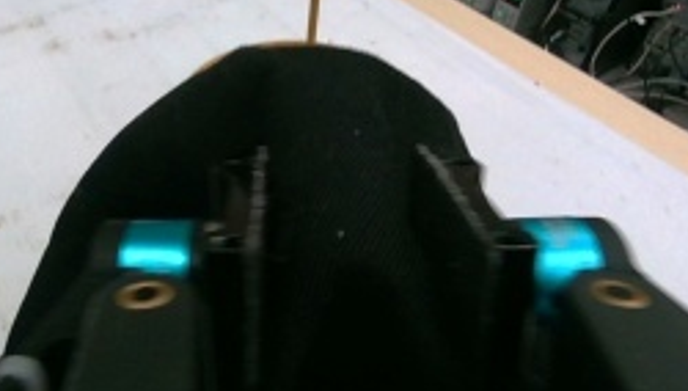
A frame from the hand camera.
Query: How far does the camera sit from the point at [422, 169]? Round it.
Result: 11 cm.
Query: What's the distance to the point at [543, 345] from the camera position? Round it.
Result: 8 cm.
Query: I want to know how far the point at [103, 276] is from the camera. Round it.
Result: 8 cm.
Query: Looking at this photo, what's the depth of the point at [529, 318]? Round it.
Result: 8 cm.
